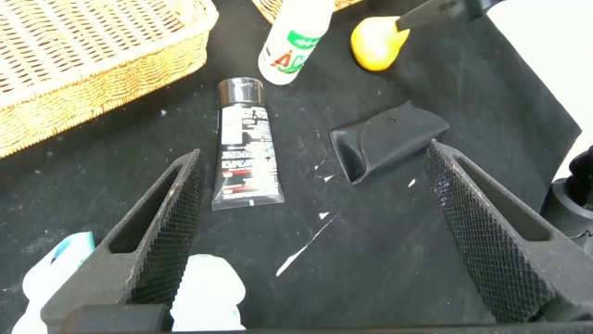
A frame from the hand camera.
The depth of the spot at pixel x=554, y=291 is 2.6 inches.
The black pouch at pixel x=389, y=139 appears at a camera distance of 14.7 inches.
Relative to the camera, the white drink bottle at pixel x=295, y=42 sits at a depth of 12.1 inches.
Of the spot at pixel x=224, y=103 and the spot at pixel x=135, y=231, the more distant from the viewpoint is the spot at pixel x=224, y=103.
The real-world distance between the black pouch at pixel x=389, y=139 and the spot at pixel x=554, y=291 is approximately 12.6 inches.
